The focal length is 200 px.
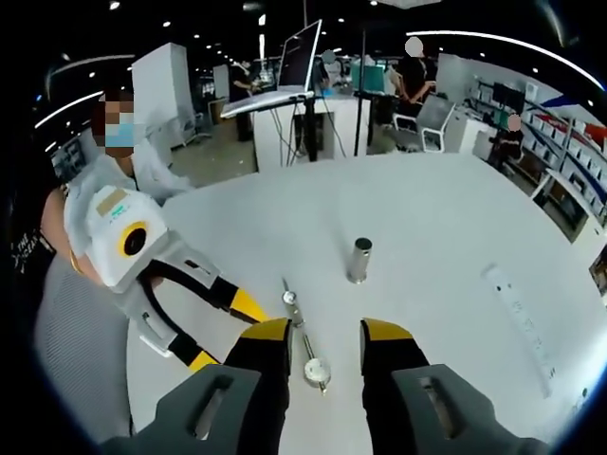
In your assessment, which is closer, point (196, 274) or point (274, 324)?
point (274, 324)

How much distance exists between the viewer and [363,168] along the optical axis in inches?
19.19

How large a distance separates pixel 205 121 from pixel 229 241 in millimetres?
4749

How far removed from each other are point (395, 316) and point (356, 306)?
5.0 centimetres

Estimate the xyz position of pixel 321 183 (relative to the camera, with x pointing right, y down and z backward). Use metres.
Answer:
(0.014, -0.105, -0.432)

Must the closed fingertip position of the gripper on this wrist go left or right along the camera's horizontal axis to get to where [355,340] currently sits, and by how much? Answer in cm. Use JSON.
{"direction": "right", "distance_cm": 3.9}

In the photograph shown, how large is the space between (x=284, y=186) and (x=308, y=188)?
0.182 ft

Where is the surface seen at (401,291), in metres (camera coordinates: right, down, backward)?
(0.112, 0.078, -0.237)

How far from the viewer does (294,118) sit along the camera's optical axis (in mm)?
1691

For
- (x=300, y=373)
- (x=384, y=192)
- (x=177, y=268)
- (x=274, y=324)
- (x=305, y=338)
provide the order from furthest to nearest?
(x=384, y=192), (x=305, y=338), (x=300, y=373), (x=177, y=268), (x=274, y=324)

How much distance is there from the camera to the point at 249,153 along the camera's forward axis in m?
2.567

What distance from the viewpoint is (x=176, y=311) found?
0.214m

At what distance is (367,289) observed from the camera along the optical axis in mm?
243

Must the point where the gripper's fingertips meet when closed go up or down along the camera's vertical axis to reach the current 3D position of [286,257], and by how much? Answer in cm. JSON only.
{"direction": "up", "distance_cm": 2.5}

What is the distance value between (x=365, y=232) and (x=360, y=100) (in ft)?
5.275

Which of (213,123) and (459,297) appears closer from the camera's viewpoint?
(459,297)

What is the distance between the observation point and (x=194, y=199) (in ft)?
1.345

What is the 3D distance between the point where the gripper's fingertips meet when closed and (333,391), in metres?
0.104

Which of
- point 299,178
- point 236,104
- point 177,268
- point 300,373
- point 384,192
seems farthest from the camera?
point 236,104

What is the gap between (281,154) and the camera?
1.886 metres

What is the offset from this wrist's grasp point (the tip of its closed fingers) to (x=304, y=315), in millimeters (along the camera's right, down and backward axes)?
(-17, 36, -96)

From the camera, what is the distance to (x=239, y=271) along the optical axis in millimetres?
268

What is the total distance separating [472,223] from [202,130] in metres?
4.789

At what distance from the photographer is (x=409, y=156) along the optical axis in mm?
559

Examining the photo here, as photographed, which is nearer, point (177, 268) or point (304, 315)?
point (177, 268)

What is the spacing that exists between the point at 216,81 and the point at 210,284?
16.149 feet

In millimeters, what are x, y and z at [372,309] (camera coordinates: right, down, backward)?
(68, 94, -223)
